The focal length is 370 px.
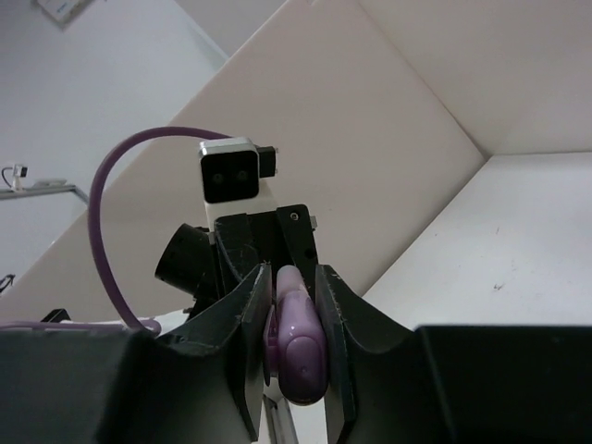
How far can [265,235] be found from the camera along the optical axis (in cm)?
25.2

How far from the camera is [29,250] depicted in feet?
6.055

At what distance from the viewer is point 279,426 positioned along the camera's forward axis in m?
0.719

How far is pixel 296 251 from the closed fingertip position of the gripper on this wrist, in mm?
88

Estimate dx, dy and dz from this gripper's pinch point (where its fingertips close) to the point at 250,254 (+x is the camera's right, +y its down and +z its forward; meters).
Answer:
(-0.027, 0.001, 0.080)

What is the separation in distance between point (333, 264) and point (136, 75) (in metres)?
1.677

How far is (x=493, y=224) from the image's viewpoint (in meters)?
0.654

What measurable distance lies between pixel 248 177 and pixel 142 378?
9.17 inches

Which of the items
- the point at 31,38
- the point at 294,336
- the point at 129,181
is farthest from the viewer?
the point at 31,38

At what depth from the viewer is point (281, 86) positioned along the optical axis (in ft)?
2.409

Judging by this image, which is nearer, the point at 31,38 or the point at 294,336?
the point at 294,336

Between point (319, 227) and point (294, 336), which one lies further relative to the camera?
point (319, 227)

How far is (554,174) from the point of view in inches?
24.64

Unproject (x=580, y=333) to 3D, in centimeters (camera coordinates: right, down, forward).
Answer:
(2.7, 1.1, 3.4)

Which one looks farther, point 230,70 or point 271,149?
point 230,70

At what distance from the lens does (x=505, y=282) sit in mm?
540

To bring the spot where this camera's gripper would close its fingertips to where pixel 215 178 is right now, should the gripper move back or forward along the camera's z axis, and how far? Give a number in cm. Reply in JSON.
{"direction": "forward", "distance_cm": 11.0}

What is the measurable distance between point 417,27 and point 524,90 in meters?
0.221

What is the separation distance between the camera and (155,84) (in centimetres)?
193.9

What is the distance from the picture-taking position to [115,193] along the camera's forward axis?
692 millimetres

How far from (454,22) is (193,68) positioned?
1.647 metres

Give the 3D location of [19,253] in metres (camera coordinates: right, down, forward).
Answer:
(-1.393, 0.171, 1.839)

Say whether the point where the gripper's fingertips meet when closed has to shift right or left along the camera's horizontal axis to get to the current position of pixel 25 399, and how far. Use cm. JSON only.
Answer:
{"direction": "left", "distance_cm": 2.3}

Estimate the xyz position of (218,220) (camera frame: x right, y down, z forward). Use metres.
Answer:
(-0.049, 0.000, 0.241)

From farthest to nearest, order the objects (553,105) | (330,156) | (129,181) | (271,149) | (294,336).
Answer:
(330,156) > (129,181) > (553,105) > (271,149) > (294,336)

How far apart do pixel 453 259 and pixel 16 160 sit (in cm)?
215.1

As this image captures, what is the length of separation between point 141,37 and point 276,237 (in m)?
2.069
